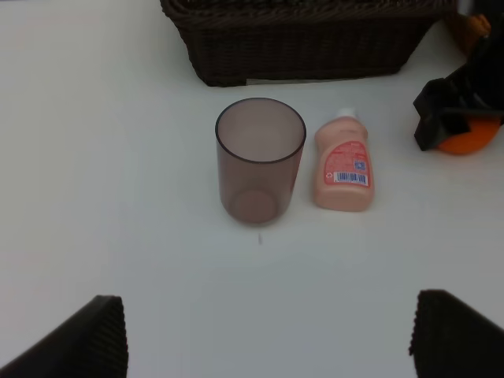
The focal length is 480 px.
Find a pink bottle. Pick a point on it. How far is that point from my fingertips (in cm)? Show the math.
Where the fingertips would meet: at (268, 308), depth ≈ 12.4 cm
Pink bottle: at (343, 176), depth ≈ 42.1 cm
Ahead = object depth - fingertip depth = 42.1 - 12.4 = 29.7 cm
Right of the fingertips ≈ 7.4 cm
Down from the fingertips ≈ -4.4 cm
Distance = sqrt(ahead^2 + right^2 + down^2) = sqrt(29.7^2 + 7.4^2 + (-4.4)^2) = 30.9 cm
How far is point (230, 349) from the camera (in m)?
0.354
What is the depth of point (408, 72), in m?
0.558
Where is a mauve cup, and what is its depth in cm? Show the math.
Pixel: (260, 131)
Edges: (261, 98), (261, 223)
Size in the image = 223 - 98 = 125 px
Physical size ≈ 10.6 cm
Depth = focal length * physical size / size in the image = 480 * 10.6 / 125 = 40.7 cm
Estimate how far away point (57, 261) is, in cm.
39.0
